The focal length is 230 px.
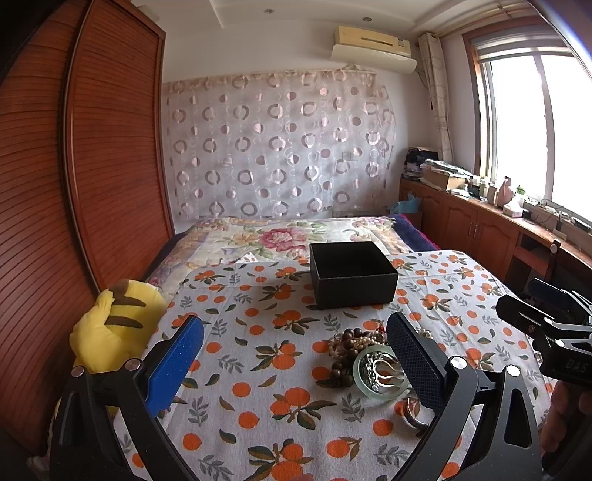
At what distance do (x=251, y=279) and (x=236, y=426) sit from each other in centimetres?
29.0

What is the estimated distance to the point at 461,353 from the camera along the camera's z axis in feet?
0.752

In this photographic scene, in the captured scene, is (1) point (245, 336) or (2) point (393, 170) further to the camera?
(2) point (393, 170)

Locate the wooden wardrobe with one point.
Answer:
(56,185)

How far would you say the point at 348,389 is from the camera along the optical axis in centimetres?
21.6

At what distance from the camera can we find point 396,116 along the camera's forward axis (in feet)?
6.253

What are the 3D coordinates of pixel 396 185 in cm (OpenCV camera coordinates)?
(108.6, -71.5, 222.0)

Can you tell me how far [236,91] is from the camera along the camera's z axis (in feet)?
5.636

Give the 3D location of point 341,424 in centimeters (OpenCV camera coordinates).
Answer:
(4.6, 17.3, 17.7)

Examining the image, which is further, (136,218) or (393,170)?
(393,170)

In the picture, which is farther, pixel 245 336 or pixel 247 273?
pixel 247 273

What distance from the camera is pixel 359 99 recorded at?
1.819 meters

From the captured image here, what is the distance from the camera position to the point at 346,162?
2095mm

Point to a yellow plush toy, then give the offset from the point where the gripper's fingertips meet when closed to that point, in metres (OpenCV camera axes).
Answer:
(111, 329), offset (-0.410, 0.139, 0.230)

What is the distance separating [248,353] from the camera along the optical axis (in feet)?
0.882

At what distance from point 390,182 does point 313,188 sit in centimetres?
84.1

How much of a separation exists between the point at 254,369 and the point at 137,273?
943mm

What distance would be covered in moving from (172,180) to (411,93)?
2713 millimetres

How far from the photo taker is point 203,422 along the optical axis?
174mm
